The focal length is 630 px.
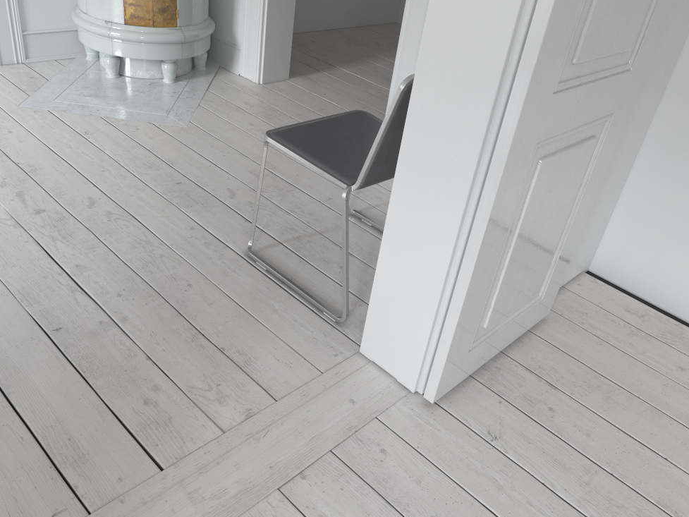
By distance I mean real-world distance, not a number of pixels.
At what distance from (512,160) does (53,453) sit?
123cm

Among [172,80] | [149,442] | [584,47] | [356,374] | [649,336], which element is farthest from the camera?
[172,80]

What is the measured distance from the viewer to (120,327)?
6.04 feet

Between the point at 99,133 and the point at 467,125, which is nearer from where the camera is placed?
the point at 467,125

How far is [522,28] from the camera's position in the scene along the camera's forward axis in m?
1.22

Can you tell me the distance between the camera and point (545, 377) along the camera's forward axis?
1.91m

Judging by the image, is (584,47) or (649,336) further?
(649,336)

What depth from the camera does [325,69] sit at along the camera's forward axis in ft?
13.7

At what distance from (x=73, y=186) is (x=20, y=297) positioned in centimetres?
71

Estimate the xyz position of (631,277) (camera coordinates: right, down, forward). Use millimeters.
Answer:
(1105, 73, 2398)

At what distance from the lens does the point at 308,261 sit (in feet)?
7.40

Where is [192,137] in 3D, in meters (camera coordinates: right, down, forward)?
(-0.73, -0.58, 2.99)

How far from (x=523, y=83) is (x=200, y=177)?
1.74 metres

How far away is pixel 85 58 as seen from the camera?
368cm

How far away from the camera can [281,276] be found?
212cm

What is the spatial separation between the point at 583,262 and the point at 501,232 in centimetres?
107

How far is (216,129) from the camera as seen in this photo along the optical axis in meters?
3.11

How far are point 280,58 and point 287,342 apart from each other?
94.1 inches

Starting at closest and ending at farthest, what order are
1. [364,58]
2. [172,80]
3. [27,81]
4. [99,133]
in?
[99,133] → [27,81] → [172,80] → [364,58]

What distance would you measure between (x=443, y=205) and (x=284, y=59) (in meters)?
2.62

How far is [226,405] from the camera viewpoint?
1646mm

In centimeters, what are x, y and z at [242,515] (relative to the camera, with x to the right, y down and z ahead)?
(-23, 57, 139)

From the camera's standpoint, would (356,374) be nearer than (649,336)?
Yes
